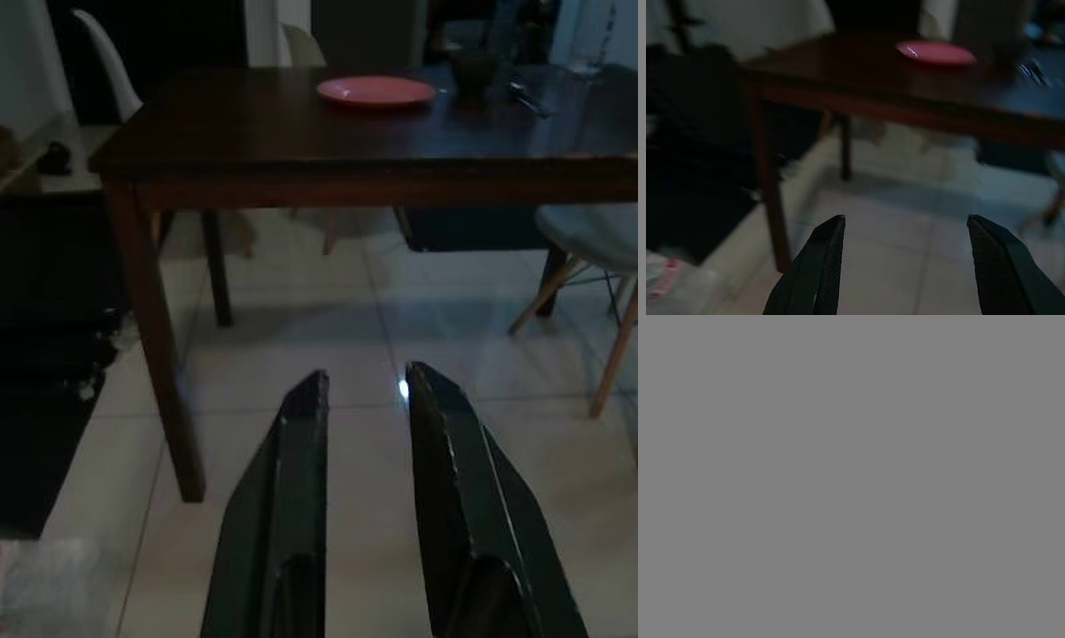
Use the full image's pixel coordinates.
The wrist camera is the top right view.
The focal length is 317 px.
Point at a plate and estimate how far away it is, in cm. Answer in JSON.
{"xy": [936, 53], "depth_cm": 90.1}
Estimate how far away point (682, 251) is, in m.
0.996
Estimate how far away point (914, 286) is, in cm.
101.2
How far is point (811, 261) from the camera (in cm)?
8.1
